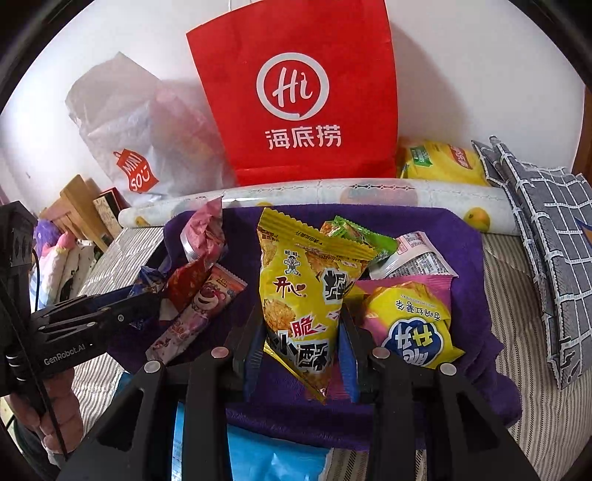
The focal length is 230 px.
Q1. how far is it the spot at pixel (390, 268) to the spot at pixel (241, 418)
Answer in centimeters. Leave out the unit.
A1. 16.1

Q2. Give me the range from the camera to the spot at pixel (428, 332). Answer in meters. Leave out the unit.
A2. 0.102

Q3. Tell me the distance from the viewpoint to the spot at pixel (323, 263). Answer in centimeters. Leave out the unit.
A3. 9.4

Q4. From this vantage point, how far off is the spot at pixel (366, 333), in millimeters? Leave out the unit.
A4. 89

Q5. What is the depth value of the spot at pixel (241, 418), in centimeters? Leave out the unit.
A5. 10.2

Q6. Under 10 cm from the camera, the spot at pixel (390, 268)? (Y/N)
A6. N

